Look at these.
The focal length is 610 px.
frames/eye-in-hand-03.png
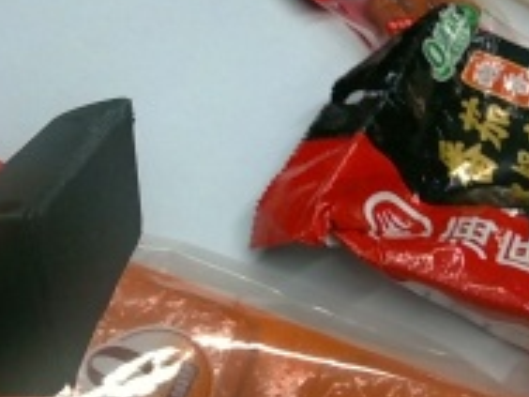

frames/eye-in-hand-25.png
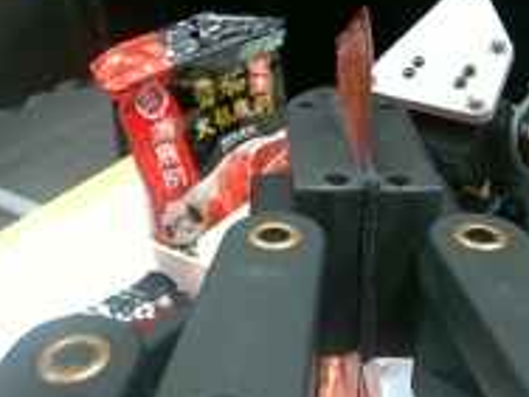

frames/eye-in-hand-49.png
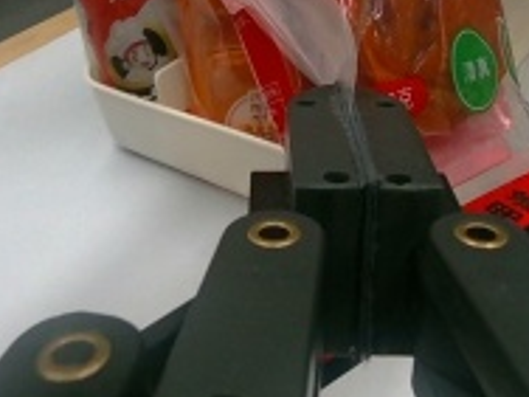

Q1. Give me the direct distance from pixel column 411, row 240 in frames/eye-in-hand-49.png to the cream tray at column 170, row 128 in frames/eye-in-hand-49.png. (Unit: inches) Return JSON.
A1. {"result_in": 9.7}

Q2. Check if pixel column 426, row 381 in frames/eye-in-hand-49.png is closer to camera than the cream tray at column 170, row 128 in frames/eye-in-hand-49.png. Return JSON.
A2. {"result": true}

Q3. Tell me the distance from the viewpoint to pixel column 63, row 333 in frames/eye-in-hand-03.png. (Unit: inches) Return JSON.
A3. {"result_in": 3.2}

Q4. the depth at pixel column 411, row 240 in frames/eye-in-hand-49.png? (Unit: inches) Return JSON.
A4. {"result_in": 3.3}

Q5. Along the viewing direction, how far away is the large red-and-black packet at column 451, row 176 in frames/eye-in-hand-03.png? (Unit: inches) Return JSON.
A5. {"result_in": 9.4}

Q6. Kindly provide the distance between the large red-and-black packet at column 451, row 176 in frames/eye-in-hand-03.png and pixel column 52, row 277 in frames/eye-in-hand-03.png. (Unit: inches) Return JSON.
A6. {"result_in": 7.5}

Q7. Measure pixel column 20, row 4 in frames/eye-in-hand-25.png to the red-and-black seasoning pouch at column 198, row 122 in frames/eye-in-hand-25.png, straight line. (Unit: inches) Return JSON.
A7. {"result_in": 89.4}

